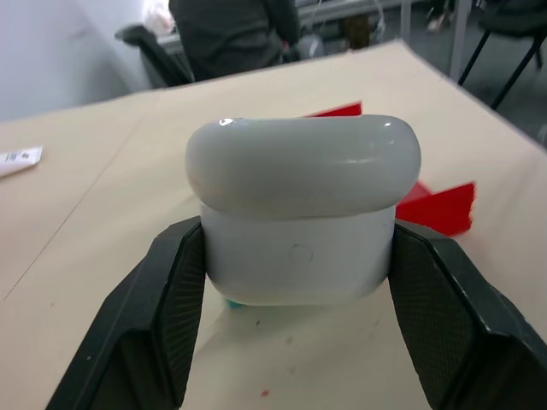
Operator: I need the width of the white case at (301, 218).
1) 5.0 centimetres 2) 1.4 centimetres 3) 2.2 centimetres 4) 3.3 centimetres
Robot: 1
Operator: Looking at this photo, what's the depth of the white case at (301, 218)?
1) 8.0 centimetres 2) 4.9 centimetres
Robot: 1
